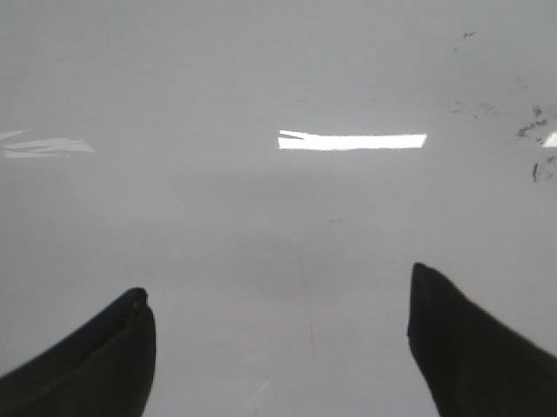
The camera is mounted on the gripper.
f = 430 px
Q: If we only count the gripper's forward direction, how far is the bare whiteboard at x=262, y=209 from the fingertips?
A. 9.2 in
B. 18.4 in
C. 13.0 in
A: A.
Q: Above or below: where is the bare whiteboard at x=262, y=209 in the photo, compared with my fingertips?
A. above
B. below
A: A.
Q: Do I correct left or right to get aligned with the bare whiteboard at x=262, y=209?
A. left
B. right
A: A.
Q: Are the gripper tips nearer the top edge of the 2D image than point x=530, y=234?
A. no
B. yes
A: A.
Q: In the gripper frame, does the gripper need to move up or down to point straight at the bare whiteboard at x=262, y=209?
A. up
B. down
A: B.
